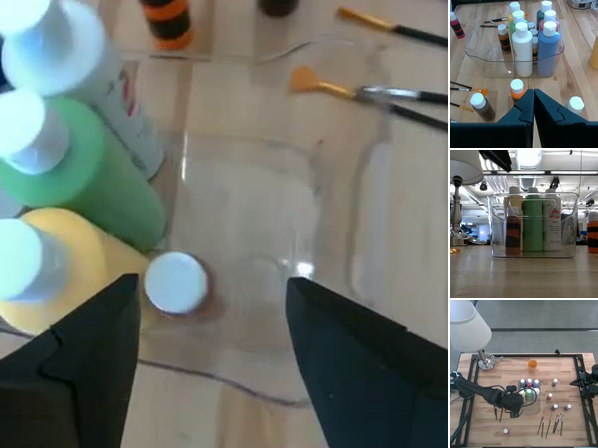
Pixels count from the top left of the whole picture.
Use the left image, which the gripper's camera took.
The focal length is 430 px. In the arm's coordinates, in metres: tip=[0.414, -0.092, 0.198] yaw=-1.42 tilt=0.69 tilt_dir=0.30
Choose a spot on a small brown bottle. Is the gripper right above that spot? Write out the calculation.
Small brown bottle: pixel (174, 283)
Where the gripper would land: (227, 338)
Offset right in the image ≈ -0.021 m
Offset up in the image ≈ 0.017 m
Image right, in the arm's axes = (cos(yaw), sin(yaw)) = (cos(-1.42), sin(-1.42)) = (0.150, -0.989)
Image up, in the arm's axes = (-sin(yaw), cos(yaw)) = (0.989, 0.150)
Move = offset right · image right + offset up · image up = -0.021 · (0.150, -0.989) + 0.017 · (0.989, 0.150) = (0.014, 0.023) m
New position = tip + move = (0.414, -0.092) + (0.014, 0.023) = (0.428, -0.069) m
Distance to move = √(0.014² + 0.023²) = 0.027 m
Lined up (within 0.02 m)? 0.027 ≥ 0.02, so no
